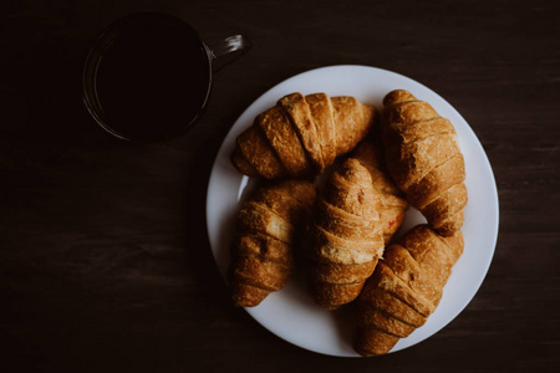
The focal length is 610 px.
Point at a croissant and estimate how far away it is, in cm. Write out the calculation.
Location: (344, 236)
Edges: (332, 308), (356, 161)
Span in pixels = √((356 - 332)² + (308 - 161)²) = 149 px
Actual span ≈ 10.7 cm
Distance = focal length · actual span / span in pixels = 610 · 10.7 / 149 = 43.8 cm
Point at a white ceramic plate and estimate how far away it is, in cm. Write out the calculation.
Location: (294, 295)
Edges: (209, 230), (495, 198)
Span in pixels = √((495 - 209)² + (230 - 198)²) = 288 px
Actual span ≈ 22.9 cm
Distance = focal length · actual span / span in pixels = 610 · 22.9 / 288 = 48.5 cm
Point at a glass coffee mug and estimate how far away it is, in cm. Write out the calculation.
Location: (152, 76)
Edges: (85, 103), (245, 39)
Span in pixels = √((245 - 85)² + (103 - 39)²) = 172 px
Actual span ≈ 12.5 cm
Distance = focal length · actual span / span in pixels = 610 · 12.5 / 172 = 44.3 cm
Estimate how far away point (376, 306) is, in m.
0.455
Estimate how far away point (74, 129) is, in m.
0.518
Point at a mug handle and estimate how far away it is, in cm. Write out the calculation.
Location: (228, 51)
Edges: (210, 61), (248, 39)
Span in pixels = √((248 - 210)² + (61 - 39)²) = 44 px
Actual span ≈ 3.2 cm
Distance = focal length · actual span / span in pixels = 610 · 3.2 / 44 = 44.4 cm
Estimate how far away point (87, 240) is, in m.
0.517
